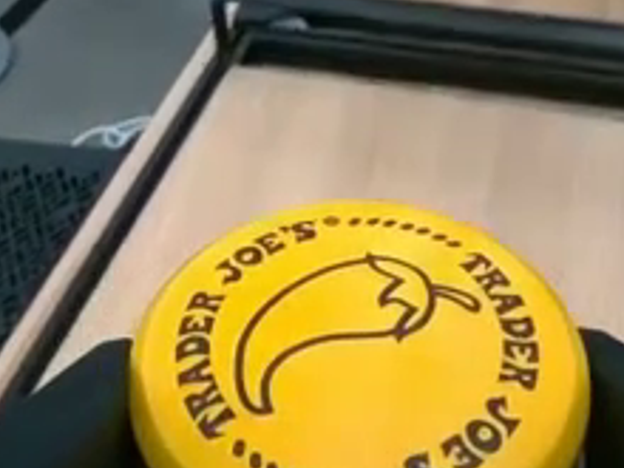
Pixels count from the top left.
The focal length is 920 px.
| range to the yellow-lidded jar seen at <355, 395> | 9.0 cm |
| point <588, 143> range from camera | 31.2 cm |
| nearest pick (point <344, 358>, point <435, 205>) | Point <344, 358> |
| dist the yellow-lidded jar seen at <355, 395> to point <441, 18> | 55.5 cm |
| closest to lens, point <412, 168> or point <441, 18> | Point <412, 168> |
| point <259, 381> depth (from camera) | 9.1 cm |
